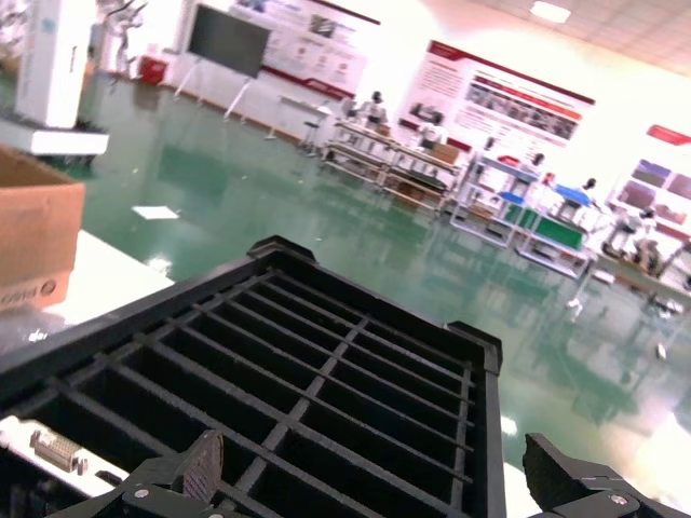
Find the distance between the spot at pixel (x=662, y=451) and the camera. ~246.0 cm
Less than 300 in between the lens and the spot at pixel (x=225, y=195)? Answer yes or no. yes
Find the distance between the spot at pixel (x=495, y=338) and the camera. ~52.3 cm
